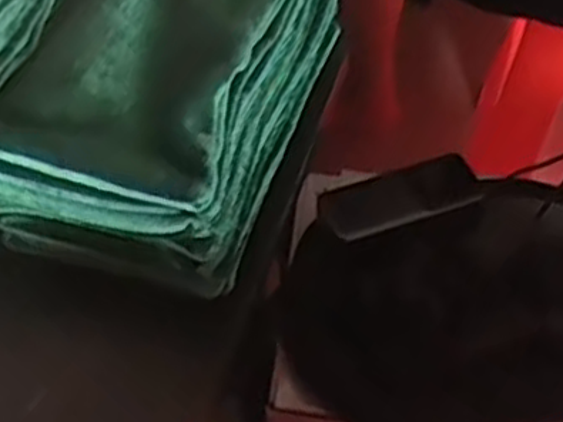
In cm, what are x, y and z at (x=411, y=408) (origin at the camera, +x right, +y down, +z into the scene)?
(9.3, 14.2, 64.2)

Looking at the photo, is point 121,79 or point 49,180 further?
point 121,79

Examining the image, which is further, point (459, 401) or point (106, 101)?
point (459, 401)

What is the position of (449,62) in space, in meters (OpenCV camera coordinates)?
(0.275, -0.242, 1.467)

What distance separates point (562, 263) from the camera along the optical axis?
2.194 feet

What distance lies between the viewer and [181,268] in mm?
364

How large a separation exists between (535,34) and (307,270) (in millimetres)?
427

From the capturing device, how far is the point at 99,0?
0.404m

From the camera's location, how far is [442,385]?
639 mm

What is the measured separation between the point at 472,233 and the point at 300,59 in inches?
12.16

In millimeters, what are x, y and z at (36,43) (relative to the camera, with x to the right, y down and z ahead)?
(-104, -72, 403)

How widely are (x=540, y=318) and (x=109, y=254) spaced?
0.387m

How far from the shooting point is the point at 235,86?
1.246 feet

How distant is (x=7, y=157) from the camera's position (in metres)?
0.351

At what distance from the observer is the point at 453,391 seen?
25.16 inches

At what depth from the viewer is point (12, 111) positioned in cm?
36.9

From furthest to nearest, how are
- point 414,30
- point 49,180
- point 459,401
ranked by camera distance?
point 414,30 → point 459,401 → point 49,180

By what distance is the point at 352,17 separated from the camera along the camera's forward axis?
44.77 inches

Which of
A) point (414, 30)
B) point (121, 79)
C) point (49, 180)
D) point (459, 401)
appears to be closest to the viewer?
point (49, 180)

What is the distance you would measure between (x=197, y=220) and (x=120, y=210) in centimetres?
3.1

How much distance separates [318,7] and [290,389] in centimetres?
32.4

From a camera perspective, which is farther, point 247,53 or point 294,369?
point 294,369

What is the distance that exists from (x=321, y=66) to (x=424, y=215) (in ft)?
0.930
